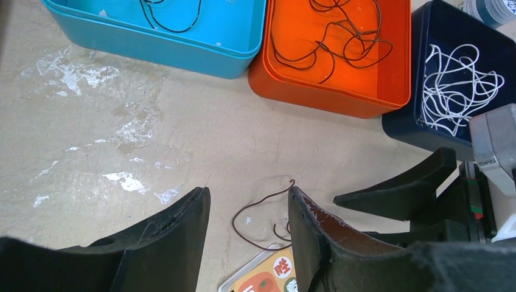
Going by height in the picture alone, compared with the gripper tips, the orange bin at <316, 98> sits higher.
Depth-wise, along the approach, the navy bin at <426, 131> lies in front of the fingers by 15 cm.
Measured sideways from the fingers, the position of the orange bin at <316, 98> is 7 cm to the right.
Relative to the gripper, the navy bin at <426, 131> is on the right.
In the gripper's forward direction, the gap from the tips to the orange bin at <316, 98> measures 16 cm.
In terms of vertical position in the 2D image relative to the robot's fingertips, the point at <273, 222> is further down.
